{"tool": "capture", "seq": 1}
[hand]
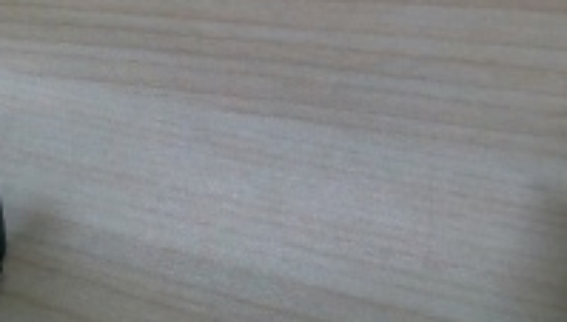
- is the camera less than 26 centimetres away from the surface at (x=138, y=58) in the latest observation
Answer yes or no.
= Yes.
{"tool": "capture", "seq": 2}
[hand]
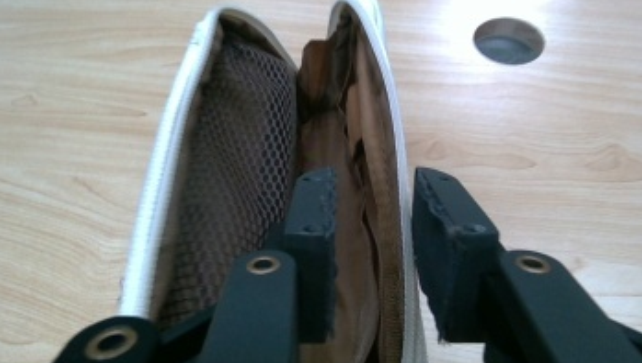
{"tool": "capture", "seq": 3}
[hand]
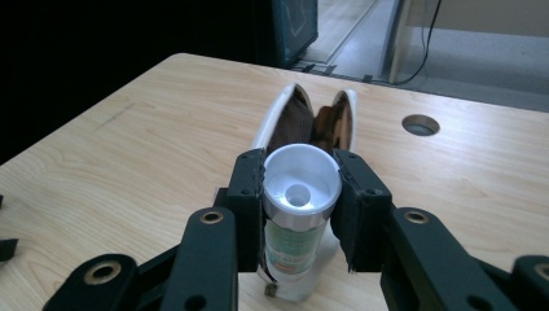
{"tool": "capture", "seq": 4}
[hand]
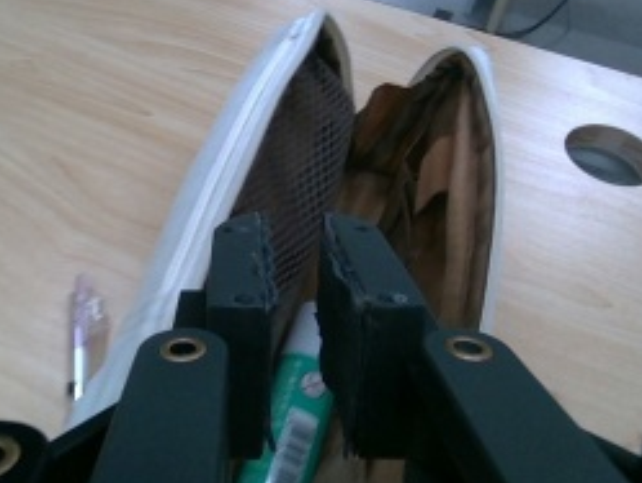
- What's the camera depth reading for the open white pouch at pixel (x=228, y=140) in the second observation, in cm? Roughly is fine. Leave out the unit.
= 16
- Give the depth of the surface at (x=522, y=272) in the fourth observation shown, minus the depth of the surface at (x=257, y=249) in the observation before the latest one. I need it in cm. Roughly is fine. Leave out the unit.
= 20
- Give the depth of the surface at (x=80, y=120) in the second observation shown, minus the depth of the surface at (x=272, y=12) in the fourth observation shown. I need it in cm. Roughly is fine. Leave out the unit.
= -11
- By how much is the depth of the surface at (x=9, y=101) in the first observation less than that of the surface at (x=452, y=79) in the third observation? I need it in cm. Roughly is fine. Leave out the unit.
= 150
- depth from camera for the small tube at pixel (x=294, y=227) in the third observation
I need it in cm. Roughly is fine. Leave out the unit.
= 9
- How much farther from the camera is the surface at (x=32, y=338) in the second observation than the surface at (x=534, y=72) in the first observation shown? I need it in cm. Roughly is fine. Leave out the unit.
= 11
